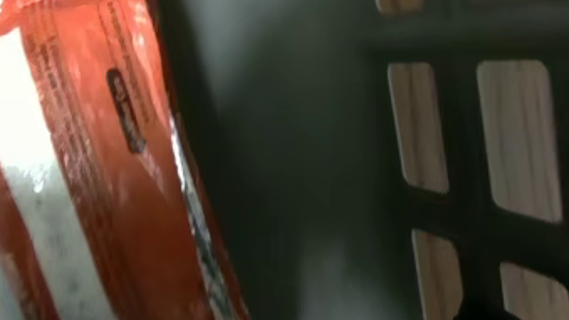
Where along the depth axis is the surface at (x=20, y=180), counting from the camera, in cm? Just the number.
8.7

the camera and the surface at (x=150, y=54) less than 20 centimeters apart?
Yes

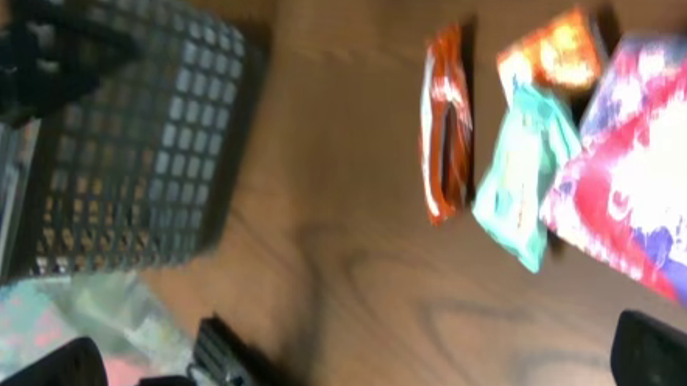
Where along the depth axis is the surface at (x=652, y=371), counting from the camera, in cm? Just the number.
8.2

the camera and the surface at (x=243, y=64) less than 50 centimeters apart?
No

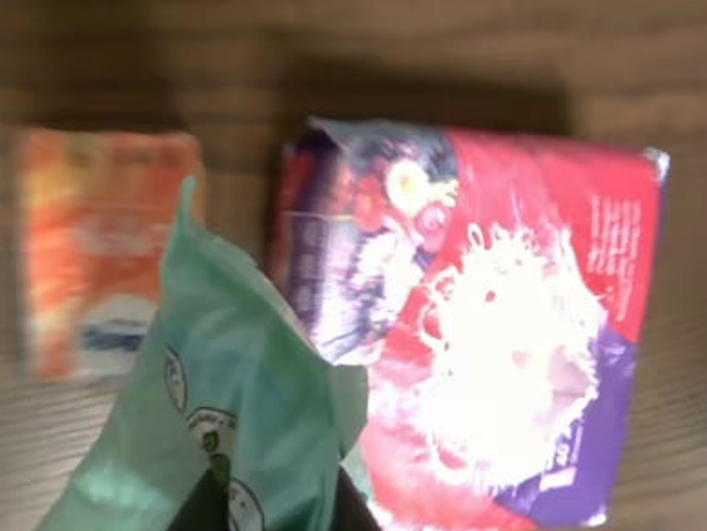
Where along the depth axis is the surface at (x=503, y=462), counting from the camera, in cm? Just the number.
18.6

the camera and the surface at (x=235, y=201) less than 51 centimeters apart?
Yes

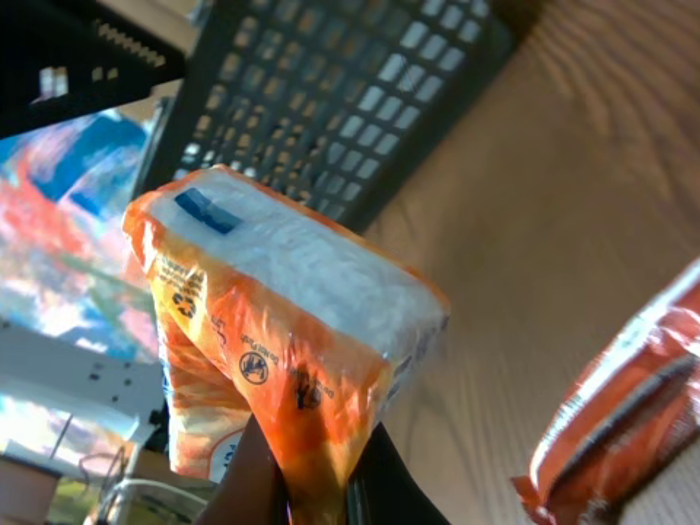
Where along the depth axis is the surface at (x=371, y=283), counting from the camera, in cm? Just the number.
6.9

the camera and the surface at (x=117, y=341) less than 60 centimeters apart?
No

